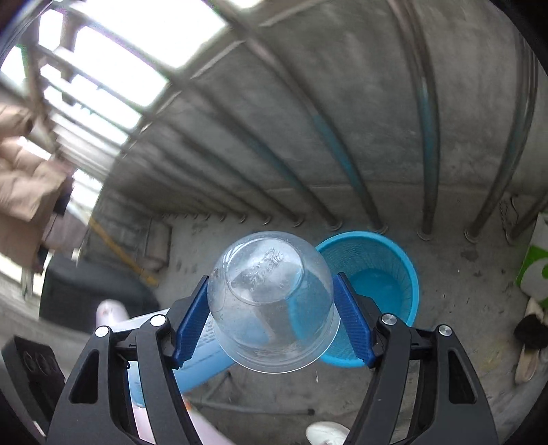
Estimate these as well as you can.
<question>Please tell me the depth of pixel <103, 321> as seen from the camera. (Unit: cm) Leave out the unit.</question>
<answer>44.3</answer>
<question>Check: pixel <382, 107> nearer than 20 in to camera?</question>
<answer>yes</answer>
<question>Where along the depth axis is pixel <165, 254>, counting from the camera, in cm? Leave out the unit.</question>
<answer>126.2</answer>
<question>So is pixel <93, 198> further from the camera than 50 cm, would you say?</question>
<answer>yes</answer>
